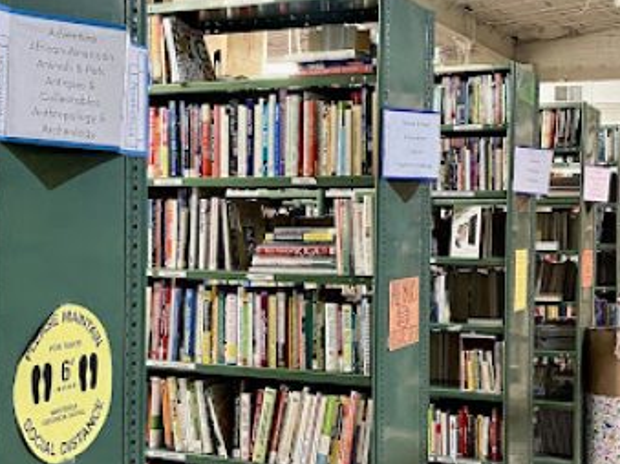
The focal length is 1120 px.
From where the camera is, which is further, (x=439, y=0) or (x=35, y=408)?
(x=439, y=0)

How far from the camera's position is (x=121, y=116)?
219 cm

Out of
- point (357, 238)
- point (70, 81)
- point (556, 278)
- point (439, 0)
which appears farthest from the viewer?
point (439, 0)

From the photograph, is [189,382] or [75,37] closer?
[75,37]

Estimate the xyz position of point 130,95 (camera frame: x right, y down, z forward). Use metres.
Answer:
(-0.36, -0.27, 2.25)

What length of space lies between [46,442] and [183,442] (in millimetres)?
2068

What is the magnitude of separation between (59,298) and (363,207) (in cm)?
189

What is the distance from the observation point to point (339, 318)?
12.9 ft

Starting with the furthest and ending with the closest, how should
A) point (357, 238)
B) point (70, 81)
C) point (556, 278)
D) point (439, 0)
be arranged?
point (439, 0) → point (556, 278) → point (357, 238) → point (70, 81)

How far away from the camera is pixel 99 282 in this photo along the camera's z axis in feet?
7.36

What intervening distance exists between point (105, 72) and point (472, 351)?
3.72m

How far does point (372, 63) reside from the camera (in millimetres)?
3944

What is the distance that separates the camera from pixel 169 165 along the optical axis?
13.6 ft

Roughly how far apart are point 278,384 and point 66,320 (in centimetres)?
204

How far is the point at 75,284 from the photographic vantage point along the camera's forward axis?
2170 millimetres

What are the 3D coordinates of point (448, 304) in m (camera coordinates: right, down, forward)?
(0.68, 0.35, 5.52)

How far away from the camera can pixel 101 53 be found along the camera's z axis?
2116mm

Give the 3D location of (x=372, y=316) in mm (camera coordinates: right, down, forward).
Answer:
(212, 291, 3854)

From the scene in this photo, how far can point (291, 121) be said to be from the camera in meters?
3.97

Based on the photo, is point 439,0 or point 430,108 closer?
point 430,108

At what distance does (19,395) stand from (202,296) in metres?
2.06

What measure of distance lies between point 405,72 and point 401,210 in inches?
19.1

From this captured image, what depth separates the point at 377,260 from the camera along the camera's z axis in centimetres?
381
